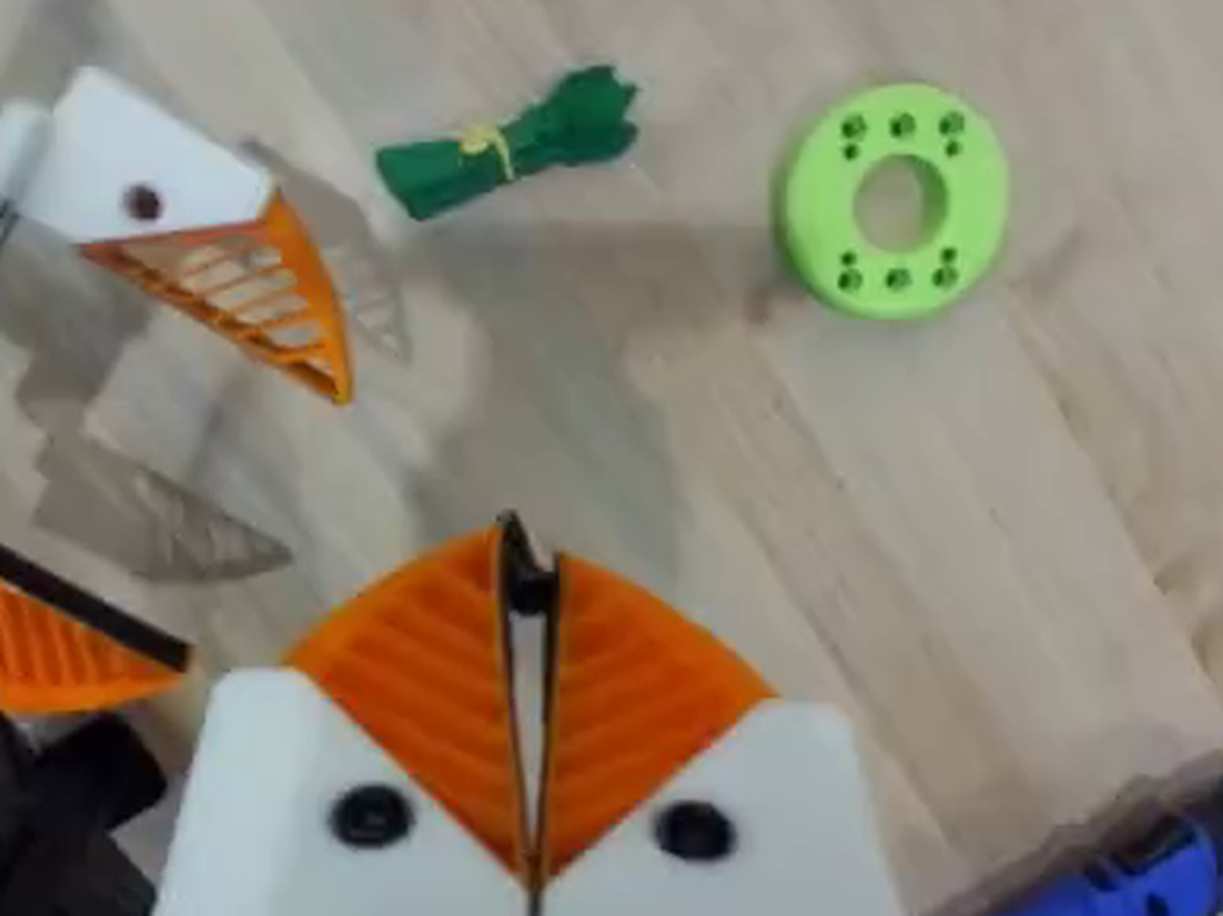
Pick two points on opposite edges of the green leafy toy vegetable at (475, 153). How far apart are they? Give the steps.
Real size ≈ 9.7 cm
Endpoints: (384, 184), (632, 101)
Size in the image = √((632 - 384)² + (184 - 101)²) = 262 px
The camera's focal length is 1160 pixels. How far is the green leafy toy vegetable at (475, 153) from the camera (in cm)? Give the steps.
Depth = focal length · real size / size in the image = 1160 · 9.7 / 262 = 42.9 cm
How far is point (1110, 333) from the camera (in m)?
0.484
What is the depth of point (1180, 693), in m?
0.524
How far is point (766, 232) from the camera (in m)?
0.468
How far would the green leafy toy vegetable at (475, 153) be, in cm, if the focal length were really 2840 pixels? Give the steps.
Depth = focal length · real size / size in the image = 2840 · 9.7 / 262 = 105.1 cm
